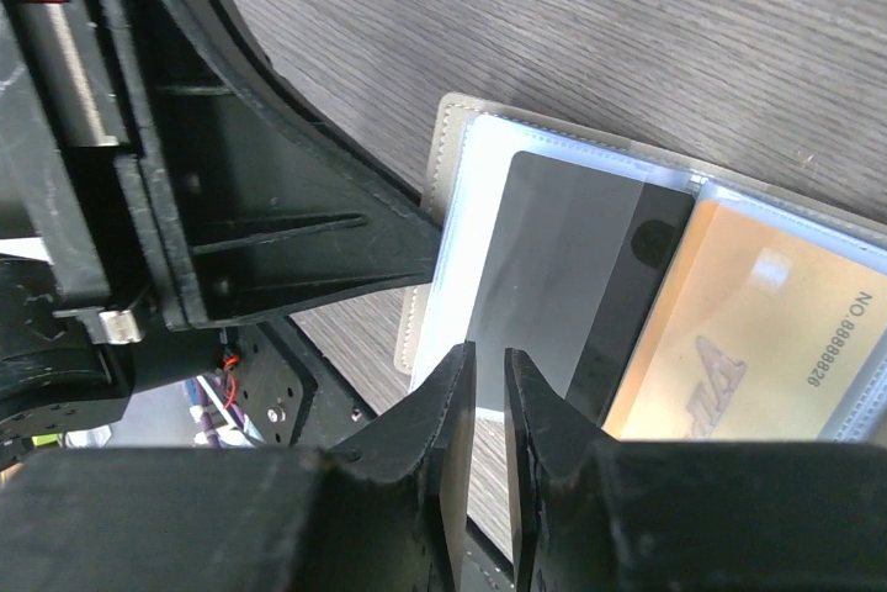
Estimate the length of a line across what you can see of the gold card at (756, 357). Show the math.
Physical span ≈ 5.1 cm
Opposite edges: (651, 313), (843, 395)
Span in pixels = sqrt((843 - 651)^2 + (395 - 313)^2) = 209 px
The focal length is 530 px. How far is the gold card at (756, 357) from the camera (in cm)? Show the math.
Distance = focal length * physical span / span in pixels = 530 * 5.1 / 209 = 12.9 cm
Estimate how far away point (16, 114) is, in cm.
10.8
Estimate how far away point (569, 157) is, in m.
0.150
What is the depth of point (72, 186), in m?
0.116
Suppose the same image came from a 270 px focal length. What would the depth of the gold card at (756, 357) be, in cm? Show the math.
Distance = focal length * physical span / span in pixels = 270 * 5.1 / 209 = 6.6 cm
